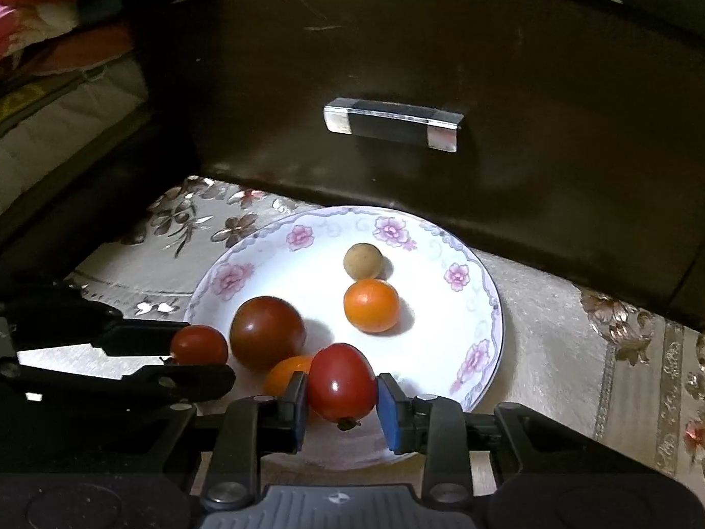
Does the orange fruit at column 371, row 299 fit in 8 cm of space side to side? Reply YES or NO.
YES
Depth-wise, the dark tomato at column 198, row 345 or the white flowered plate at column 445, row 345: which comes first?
The dark tomato is nearer.
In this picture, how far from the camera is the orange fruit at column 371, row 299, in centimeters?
The orange fruit at column 371, row 299 sits about 20.7 cm away.
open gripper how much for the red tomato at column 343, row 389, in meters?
About 0.029 m, judging by the image.
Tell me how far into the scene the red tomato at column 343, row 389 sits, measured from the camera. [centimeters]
Somewhere near 13.0 cm.
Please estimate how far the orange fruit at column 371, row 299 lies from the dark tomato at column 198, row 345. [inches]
The distance is about 3.7 in.
